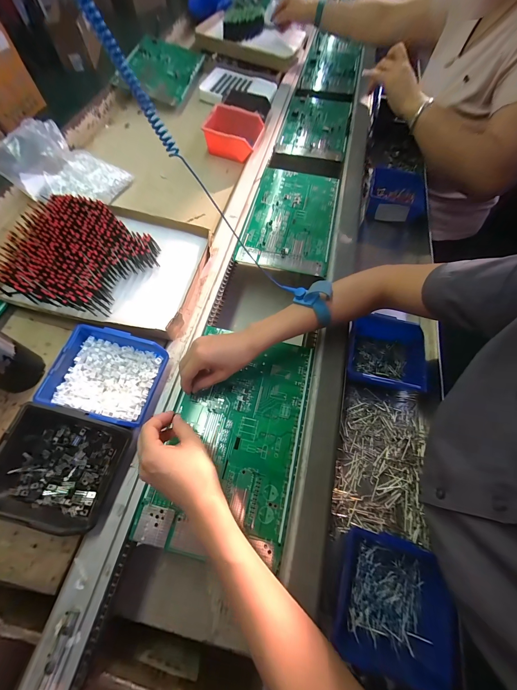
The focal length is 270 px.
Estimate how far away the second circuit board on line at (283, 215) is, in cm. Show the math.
Opposite edges: (297, 172), (280, 270)
Physical size ≈ 21.6 cm
Apparent size = √((297 - 280)² + (270 - 172)²) = 99 px
Depth = focal length · physical size / apparent size = 270 · 21.6 / 99 = 58.9 cm
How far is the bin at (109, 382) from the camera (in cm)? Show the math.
Opposite edges: (55, 360), (157, 388)
Physical size ≈ 15.0 cm
Apparent size = √((157 - 55)² + (388 - 360)²) = 106 px
Depth = focal length · physical size / apparent size = 270 · 15.0 / 106 = 38.2 cm
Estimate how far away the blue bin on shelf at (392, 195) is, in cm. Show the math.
Opposite edges: (367, 196), (425, 196)
Physical size ≈ 13.9 cm
Apparent size = 425 - 367 = 58 px
Depth = focal length · physical size / apparent size = 270 · 13.9 / 58 = 64.7 cm
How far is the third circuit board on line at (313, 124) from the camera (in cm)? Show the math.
Opposite edges: (283, 123), (348, 132)
Physical size ≈ 18.5 cm
Apparent size = √((348 - 283)² + (132 - 123)²) = 66 px
Depth = focal length · physical size / apparent size = 270 · 18.5 / 66 = 75.7 cm
